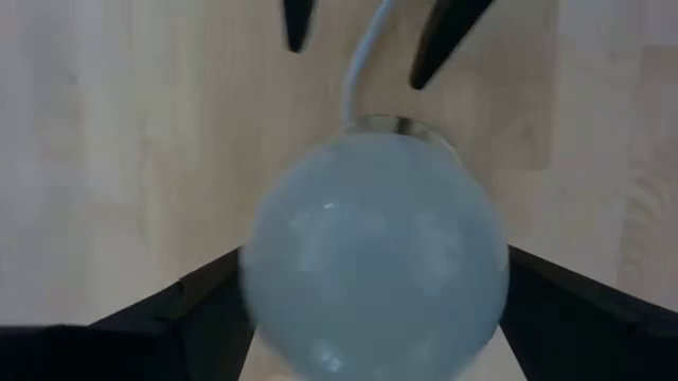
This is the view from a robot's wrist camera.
- estimated depth of the bulb: 73 millimeters
